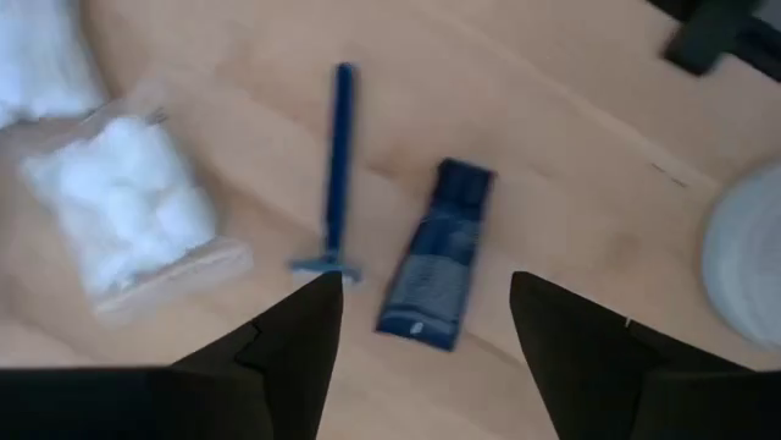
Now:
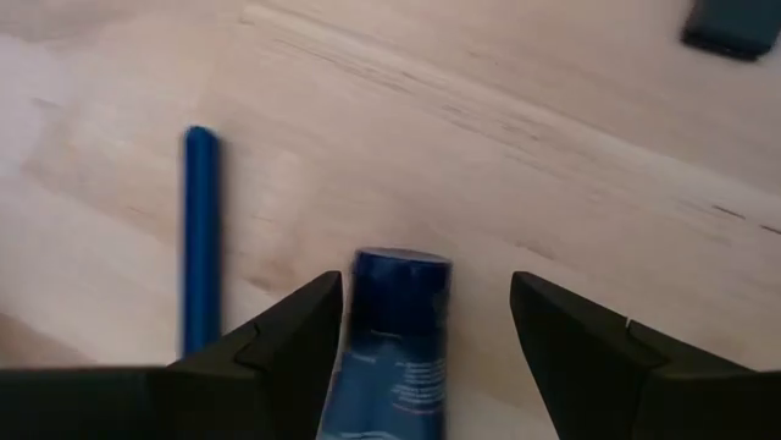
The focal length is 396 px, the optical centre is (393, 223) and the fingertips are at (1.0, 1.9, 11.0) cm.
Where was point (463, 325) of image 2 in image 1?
[490, 209]
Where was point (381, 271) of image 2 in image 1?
[454, 171]
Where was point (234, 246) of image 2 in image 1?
[360, 145]
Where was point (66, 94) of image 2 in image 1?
[247, 24]
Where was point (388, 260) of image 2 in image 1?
[459, 166]
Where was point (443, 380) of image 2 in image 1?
[478, 236]
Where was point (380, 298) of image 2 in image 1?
[452, 186]
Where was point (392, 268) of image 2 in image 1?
[461, 170]
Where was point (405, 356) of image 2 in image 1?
[464, 218]
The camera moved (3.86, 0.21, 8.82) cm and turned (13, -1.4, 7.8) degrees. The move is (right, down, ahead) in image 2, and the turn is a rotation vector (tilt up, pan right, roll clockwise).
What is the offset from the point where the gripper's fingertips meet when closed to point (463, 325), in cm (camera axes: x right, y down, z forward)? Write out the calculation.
Same point in image 1: (490, 209)
Lens distortion: small
With the camera's turn undone = (490, 209) rotated by (-13, 1.4, -7.8) degrees = (505, 286)
Disparity in x = 505 - 463 = 42 px
Pixels from centre = 505 - 393 = 112 px
Depth = (focal length × move right - pixels from centre × move ahead) / disparity = (396 × 3.86 - 112 × 8.82) / 42 = (1528.56 - 987.84) / 42 = 540.72 / 42 = 12.9 cm
Right of the camera = (x - centre x) × depth / focal length = (463 - 393) × 12.9 / 396 = 2.3 cm
Down from the camera = (y - centre y) × depth / focal length = (325 - 223) × 12.9 / 396 = 3.3 cm
From the fingertips = (right, down, depth) - fingertips = (2.3, 3.3, 12.9) - (1.0, 1.9, 11.0) = (1.3, 1.4, 1.9) cm
Between the fingers? no
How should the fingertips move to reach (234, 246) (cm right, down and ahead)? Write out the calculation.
Same point in image 1: (360, 145)
Lens distortion: small
With the camera's turn undone = (360, 145) rotated by (-13, 1.4, -7.8) degrees = (366, 240)
Disparity in x = 366 - 234 = 132 px
Pixels from centre = 366 - 393 = -27 px
Depth = (focal length × move right - pixels from centre × move ahead) / disparity = (396 × 3.86 - (-27) × 8.82) / 132 = (1528.56 - (-238.14)) / 132 = 1766.7 / 132 = 13.4 cm
Right of the camera = (x - centre x) × depth / focal length = (234 - 393) × 13.4 / 396 = -5.4 cm
Down from the camera = (y - centre y) × depth / focal length = (246 - 223) × 13.4 / 396 = 0.8 cm
From the fingertips = (right, down, depth) - fingertips = (-5.4, 0.8, 13.4) - (1.0, 1.9, 11.0) = (-6.4, -1.1, 2.4) cm
Between the fingers? no
